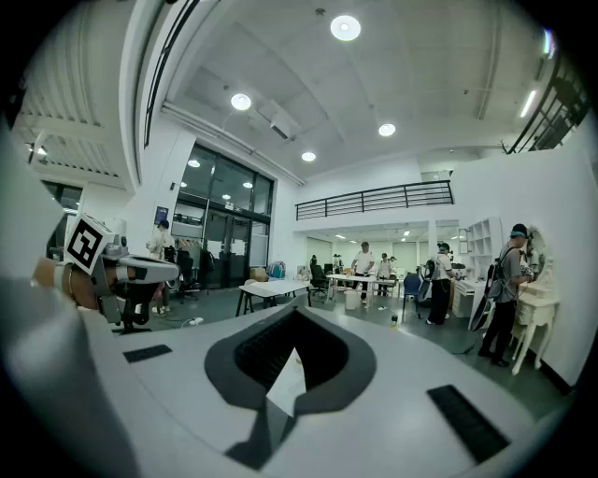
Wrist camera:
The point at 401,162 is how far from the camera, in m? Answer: 4.274 meters
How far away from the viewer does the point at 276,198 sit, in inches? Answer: 237.8 inches
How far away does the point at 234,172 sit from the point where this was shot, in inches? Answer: 192.0 inches
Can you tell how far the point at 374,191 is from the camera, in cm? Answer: 481.1 centimeters
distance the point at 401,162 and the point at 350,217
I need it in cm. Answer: 296.5 centimeters
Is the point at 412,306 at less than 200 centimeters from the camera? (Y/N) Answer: N
